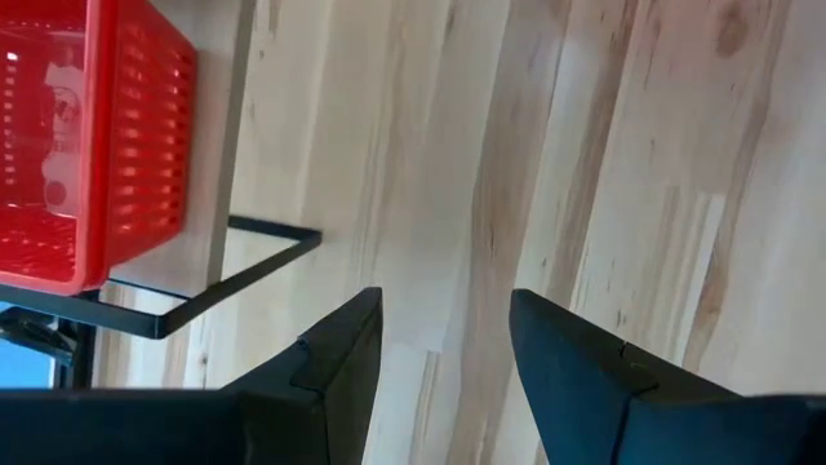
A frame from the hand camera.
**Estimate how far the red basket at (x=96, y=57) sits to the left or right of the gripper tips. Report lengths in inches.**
left by 4 inches

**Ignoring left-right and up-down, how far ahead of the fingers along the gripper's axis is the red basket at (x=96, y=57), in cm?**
5 centimeters

